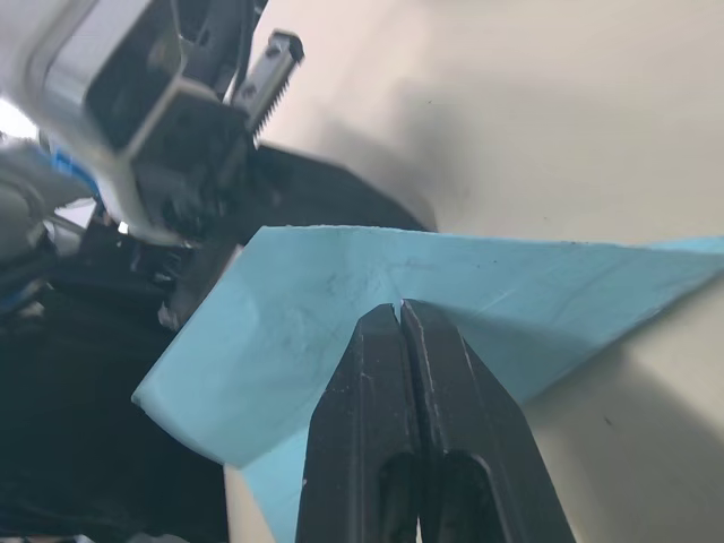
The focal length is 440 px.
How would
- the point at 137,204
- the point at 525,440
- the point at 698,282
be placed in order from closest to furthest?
the point at 525,440
the point at 698,282
the point at 137,204

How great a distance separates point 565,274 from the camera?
0.085 meters

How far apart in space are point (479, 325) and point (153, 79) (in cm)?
10.6

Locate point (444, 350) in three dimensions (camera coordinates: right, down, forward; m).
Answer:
(0.013, 0.013, 0.072)

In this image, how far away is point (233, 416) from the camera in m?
0.130

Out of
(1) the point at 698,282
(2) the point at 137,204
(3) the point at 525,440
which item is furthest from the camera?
(2) the point at 137,204

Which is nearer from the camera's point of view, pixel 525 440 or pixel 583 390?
pixel 525 440

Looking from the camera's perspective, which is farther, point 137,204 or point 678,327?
point 137,204

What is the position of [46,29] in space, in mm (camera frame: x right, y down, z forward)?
(-68, -51, 94)

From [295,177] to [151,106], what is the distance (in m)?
0.046

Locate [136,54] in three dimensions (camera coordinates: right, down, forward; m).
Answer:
(-0.055, -0.052, 0.107)

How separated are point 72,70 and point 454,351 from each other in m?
0.099

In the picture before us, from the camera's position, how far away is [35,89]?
0.096 meters

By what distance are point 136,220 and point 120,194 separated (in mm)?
12

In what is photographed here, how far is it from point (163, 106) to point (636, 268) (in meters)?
0.129

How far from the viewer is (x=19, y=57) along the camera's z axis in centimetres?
9.2

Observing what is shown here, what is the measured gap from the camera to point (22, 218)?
10.66 inches

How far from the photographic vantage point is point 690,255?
0.084 metres

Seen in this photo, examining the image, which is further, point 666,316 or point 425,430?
point 666,316

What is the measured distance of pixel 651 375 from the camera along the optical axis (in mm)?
88

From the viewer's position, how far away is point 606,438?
0.091 meters

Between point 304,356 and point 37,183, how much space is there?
23.1cm

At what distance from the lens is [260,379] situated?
12.2 cm
